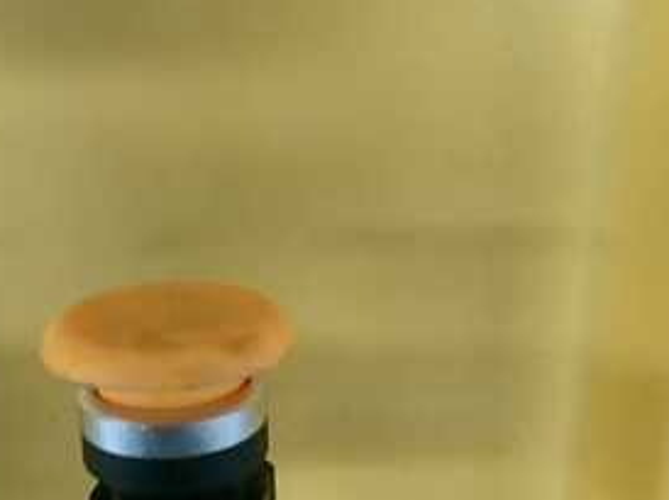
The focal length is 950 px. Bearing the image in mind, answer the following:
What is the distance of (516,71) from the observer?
0.188 meters

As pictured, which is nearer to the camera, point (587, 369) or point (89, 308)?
point (89, 308)

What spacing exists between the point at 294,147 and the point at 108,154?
0.038 metres

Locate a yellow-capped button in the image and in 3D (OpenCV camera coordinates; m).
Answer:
(169, 374), at (-0.024, 0.018, 0.135)

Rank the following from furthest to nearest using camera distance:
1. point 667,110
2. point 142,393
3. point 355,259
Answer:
point 355,259 → point 667,110 → point 142,393

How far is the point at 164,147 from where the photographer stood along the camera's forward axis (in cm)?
19.0

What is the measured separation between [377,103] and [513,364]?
66 mm

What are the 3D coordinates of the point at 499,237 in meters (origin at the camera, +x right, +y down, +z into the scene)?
(0.034, -0.003, 0.201)

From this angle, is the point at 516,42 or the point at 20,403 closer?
the point at 516,42

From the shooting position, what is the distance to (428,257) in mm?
202

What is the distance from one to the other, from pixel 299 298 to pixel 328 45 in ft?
0.179

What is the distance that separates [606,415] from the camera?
210 mm

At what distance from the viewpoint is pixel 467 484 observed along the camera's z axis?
0.732ft

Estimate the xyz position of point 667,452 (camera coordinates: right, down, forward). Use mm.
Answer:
(66, 40, 195)

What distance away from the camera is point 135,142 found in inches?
7.46

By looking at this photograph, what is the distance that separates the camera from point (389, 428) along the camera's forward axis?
21.7 cm

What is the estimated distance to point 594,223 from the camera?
0.200 m

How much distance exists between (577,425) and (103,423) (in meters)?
0.119
